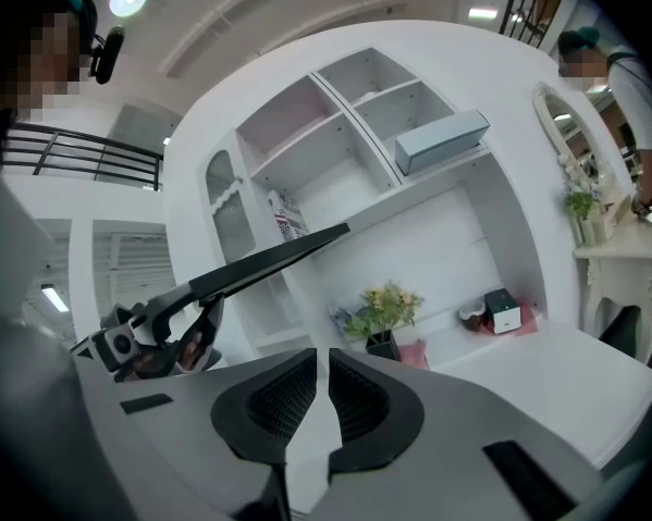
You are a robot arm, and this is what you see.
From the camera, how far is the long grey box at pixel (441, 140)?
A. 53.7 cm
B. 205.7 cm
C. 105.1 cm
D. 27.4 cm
D.
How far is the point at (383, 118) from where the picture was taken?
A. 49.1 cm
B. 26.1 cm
A.
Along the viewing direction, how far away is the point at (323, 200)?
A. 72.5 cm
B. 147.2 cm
A.
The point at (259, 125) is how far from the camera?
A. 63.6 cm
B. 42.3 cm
A.
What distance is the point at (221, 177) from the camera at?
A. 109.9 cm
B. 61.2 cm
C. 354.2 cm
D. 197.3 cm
B.
